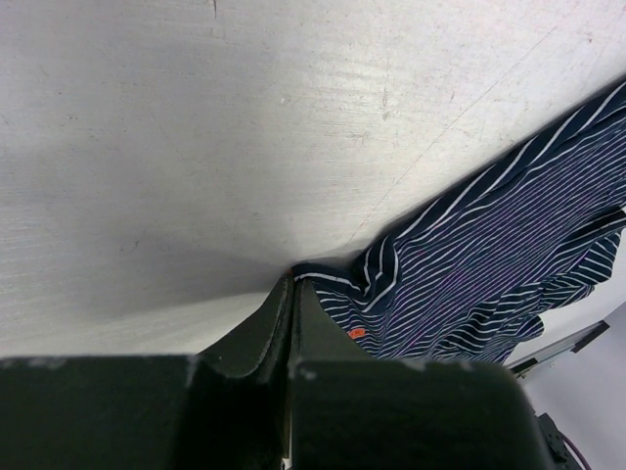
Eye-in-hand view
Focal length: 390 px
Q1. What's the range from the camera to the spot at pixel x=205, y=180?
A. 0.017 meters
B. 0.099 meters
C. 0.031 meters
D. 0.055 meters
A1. B

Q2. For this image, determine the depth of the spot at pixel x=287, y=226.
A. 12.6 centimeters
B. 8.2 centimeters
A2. A

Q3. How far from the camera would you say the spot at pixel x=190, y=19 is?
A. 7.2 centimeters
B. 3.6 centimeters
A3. A

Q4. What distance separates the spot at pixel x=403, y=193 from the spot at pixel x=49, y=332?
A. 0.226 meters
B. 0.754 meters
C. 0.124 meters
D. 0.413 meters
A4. C

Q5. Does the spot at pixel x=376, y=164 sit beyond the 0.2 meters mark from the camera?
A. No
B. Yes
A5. A

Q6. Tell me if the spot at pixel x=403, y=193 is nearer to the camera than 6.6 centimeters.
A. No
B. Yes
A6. A

